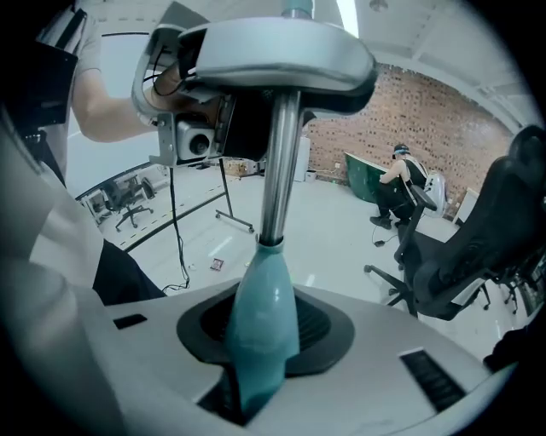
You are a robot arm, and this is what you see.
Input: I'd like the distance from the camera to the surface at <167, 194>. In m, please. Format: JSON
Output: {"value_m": 2.25}
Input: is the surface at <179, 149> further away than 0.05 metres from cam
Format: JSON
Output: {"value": true}
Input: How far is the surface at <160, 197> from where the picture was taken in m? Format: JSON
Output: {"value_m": 2.18}
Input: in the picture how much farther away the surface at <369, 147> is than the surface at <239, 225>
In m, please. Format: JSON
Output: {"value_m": 0.37}
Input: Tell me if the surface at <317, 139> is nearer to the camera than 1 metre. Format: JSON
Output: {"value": false}
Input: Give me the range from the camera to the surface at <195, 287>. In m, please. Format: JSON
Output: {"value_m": 0.80}
